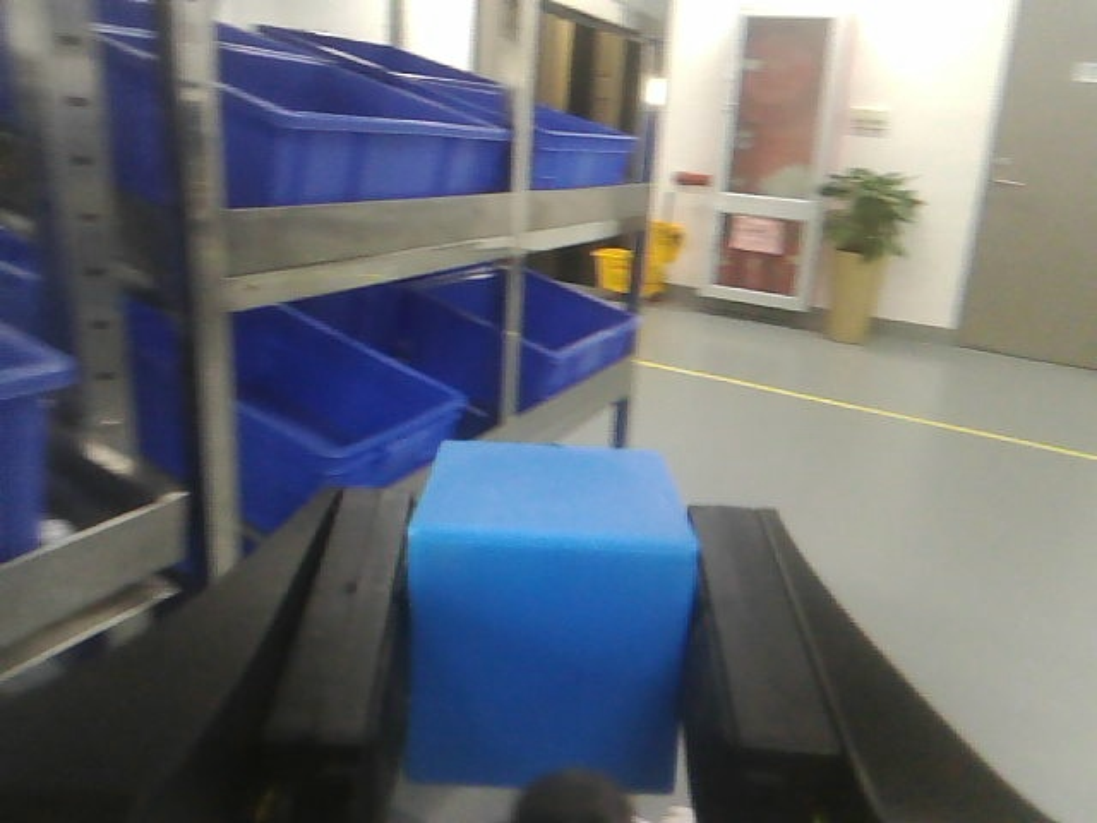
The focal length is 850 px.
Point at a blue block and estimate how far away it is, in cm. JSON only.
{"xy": [554, 552], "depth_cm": 9.7}
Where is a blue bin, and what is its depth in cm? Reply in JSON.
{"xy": [31, 369], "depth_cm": 58.8}
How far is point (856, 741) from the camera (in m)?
0.071
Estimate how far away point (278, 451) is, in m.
1.111
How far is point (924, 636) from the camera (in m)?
2.294
